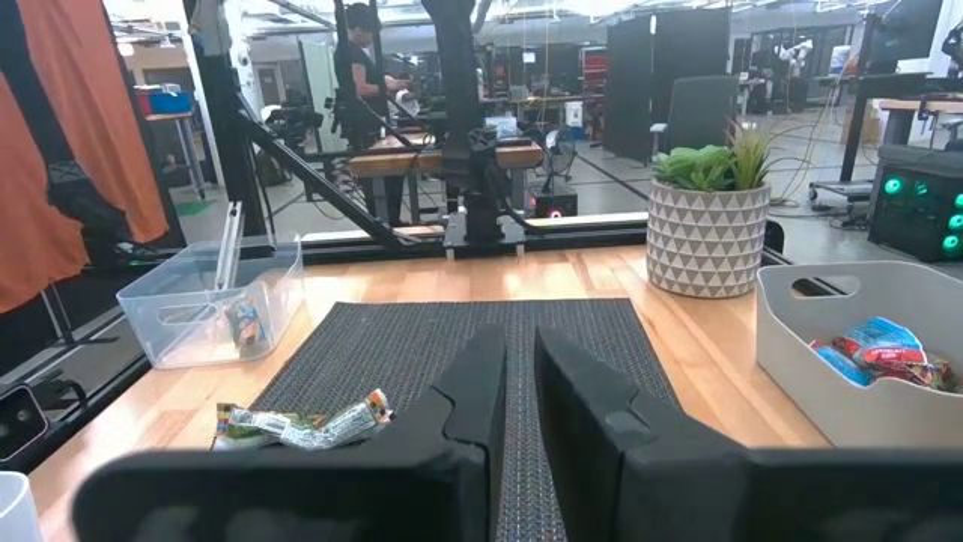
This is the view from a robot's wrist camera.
The pale grey opaque bin at (891, 413) — how much sideways and how much up or down to line up?
226 mm to the right / 119 mm down
Along the viewing direction, how far away is the pale grey opaque bin at (891, 413)?
277 mm
